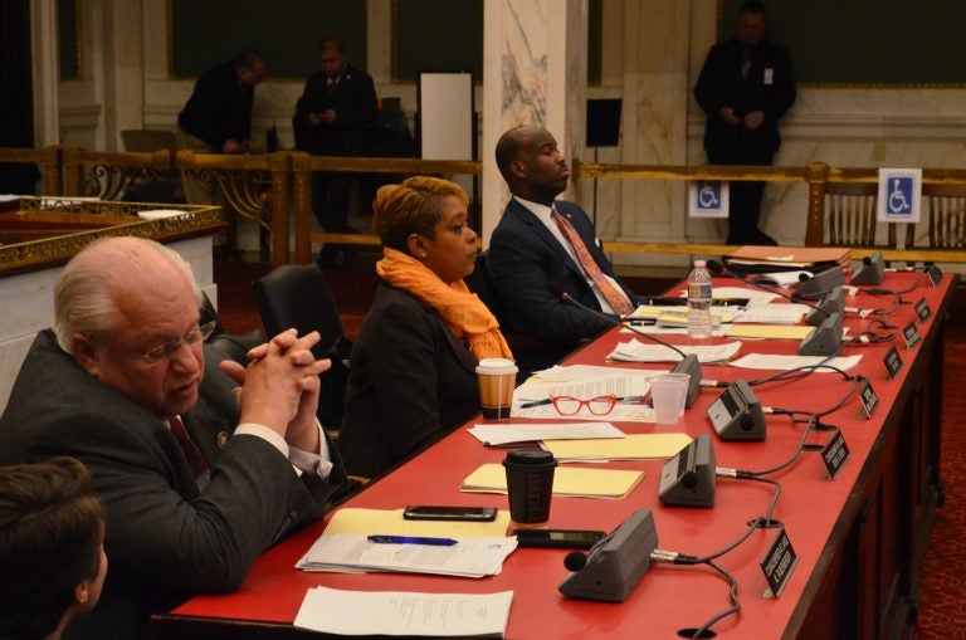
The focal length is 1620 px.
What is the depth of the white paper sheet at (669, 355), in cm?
474.2
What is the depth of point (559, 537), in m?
2.76
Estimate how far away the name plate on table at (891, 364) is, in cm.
444.5
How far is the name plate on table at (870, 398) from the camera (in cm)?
391.7
